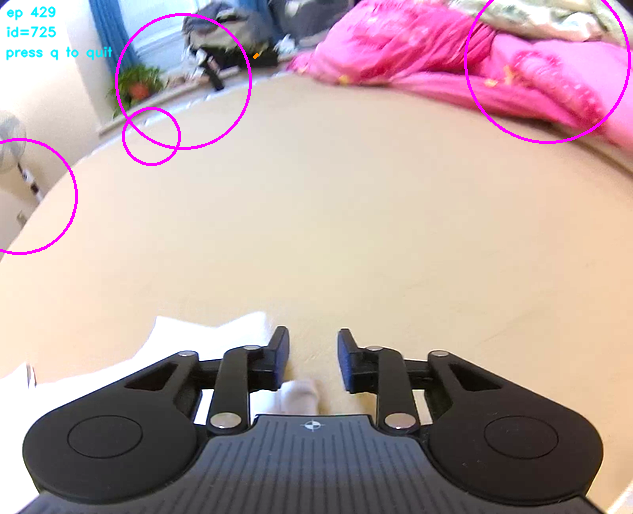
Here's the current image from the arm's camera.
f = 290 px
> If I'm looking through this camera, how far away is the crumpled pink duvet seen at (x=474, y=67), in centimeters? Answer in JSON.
{"value_cm": 58.7}
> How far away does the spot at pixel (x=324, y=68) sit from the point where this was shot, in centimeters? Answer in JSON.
{"value_cm": 85.1}
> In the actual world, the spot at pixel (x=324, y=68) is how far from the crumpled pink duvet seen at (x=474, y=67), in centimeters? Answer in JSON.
{"value_cm": 49.9}
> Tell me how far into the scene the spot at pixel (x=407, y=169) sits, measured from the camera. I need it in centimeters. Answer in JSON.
{"value_cm": 39.2}
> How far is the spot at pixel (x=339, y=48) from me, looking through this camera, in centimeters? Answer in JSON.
{"value_cm": 77.5}
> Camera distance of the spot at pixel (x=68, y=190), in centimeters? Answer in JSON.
{"value_cm": 74.9}
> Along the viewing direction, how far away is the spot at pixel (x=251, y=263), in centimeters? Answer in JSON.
{"value_cm": 30.6}
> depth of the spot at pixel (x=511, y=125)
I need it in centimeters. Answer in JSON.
{"value_cm": 48.9}
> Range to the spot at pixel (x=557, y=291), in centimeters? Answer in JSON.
{"value_cm": 21.1}
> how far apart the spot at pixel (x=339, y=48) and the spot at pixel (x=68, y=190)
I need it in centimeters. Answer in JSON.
{"value_cm": 103.7}
